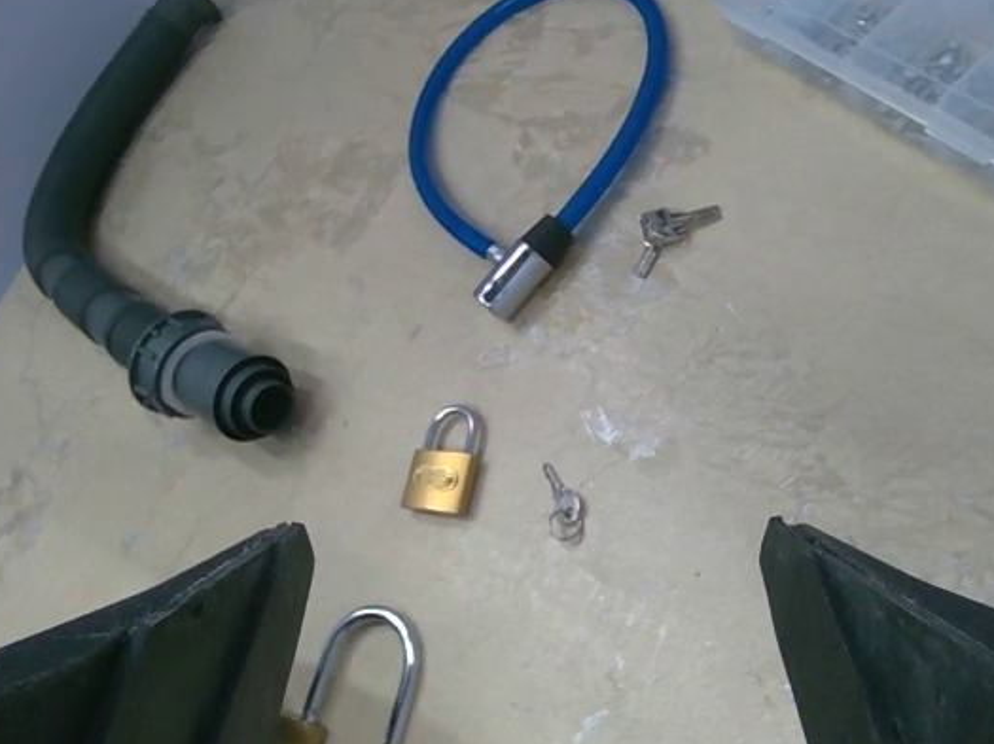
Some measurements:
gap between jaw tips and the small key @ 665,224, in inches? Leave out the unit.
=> 11.9
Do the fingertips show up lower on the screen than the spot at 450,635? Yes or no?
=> no
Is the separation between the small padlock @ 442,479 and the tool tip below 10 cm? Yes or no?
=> no
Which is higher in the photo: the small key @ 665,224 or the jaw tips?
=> the small key @ 665,224
